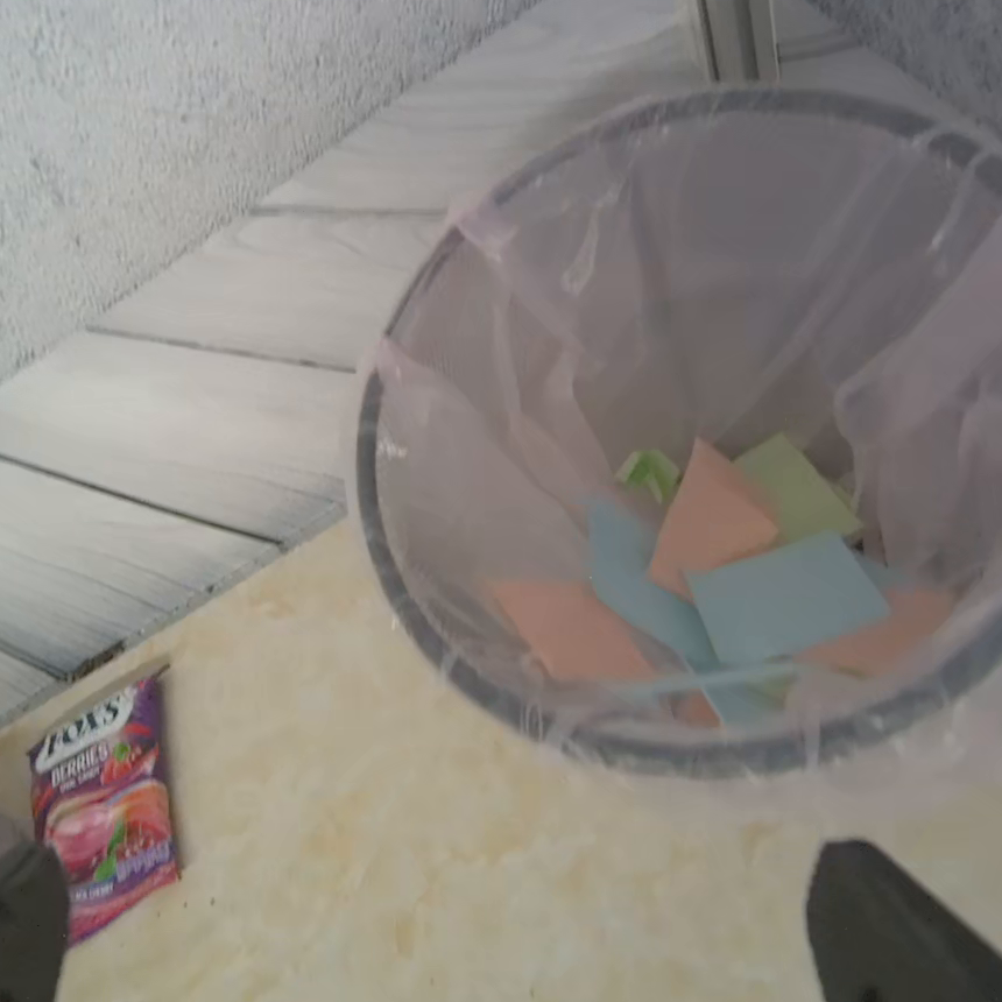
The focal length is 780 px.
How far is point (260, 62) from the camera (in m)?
0.42
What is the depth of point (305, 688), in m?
0.57
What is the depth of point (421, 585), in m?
0.27
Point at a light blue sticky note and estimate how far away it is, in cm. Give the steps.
Location: (801, 594)
Opposite edges: (704, 624), (867, 574)
Apparent size = √((867 − 704)² + (624 − 574)²) = 170 px
Real size ≈ 7.2 cm
Distance from the camera = focal length × real size / apparent size = 780 × 7.2 / 170 = 33.0 cm
